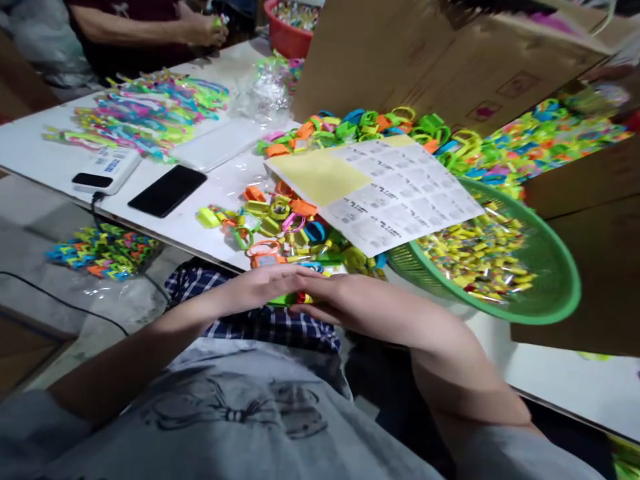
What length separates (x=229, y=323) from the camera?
373 mm

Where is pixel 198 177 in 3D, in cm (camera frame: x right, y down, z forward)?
(-26.5, -18.2, 40.8)

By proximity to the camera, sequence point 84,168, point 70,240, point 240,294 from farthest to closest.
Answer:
1. point 70,240
2. point 84,168
3. point 240,294

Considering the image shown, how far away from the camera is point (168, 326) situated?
176 mm

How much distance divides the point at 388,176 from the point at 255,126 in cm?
40.9

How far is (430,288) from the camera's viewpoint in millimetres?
416

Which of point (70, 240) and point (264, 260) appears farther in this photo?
point (70, 240)

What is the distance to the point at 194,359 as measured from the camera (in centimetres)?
30.0

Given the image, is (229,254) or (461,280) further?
(461,280)

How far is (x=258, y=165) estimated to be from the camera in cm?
50.1

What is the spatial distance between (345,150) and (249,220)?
30.6cm

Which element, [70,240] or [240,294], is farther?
[70,240]

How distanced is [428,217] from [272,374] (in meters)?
0.41

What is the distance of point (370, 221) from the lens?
380 millimetres

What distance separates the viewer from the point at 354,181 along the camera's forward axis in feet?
1.43

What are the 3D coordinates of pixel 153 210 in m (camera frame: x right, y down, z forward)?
(-0.318, -0.077, 0.340)

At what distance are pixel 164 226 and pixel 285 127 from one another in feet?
1.72

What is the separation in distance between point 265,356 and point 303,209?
14.15 inches

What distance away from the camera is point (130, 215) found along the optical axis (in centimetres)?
31.9

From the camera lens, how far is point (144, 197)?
0.34 metres

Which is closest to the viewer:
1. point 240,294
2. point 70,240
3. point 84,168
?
point 240,294

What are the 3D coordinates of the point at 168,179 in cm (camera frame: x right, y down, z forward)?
(-31.4, -16.9, 37.4)

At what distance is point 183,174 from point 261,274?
37.5 centimetres
